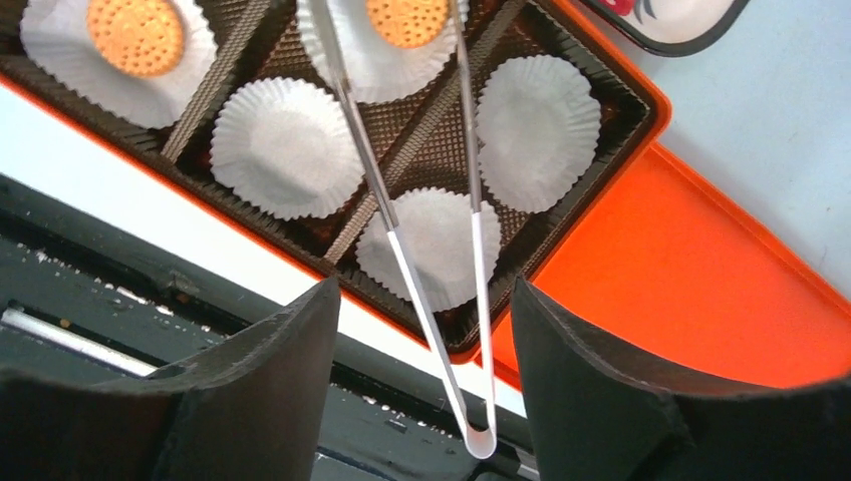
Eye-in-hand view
Which way does the golden round cookie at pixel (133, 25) have to go in the picture to reach the white paper cup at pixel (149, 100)? Up or down? -> Down.
Would translating the gripper in the image's +x direction increase its horizontal distance from the golden round cookie? -> Yes.
Are the fingertips left or right of the white paper cup from this viewpoint? -> Right.
